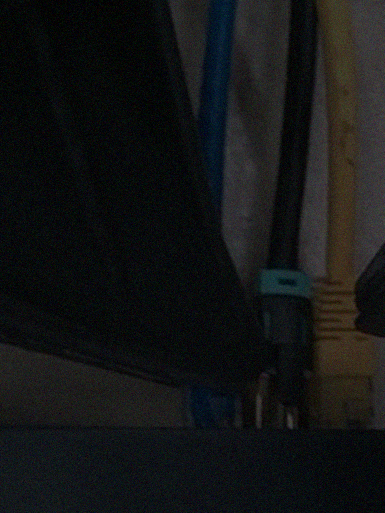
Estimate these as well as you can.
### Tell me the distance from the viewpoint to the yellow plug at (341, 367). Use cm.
Around 17.1 cm.

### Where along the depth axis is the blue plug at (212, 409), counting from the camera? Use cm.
Its depth is about 16.7 cm.

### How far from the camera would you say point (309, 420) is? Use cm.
Maybe 17.1 cm.

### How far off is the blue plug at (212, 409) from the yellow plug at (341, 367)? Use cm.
Straight line: 2.8 cm.

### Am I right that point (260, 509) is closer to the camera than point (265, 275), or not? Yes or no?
Yes.

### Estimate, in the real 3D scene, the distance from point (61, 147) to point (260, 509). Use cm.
Straight line: 7.3 cm.

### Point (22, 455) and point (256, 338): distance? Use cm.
Estimated: 5.1 cm.

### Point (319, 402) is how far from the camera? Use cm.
I'd estimate 16.9 cm.

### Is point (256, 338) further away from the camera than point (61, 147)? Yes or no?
Yes.

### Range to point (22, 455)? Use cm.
Approximately 15.0 cm.

